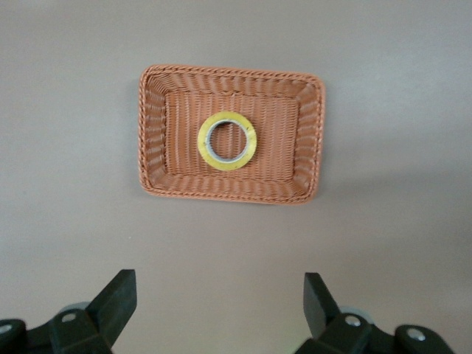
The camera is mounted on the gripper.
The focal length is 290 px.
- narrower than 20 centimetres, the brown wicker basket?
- no
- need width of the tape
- 11 centimetres
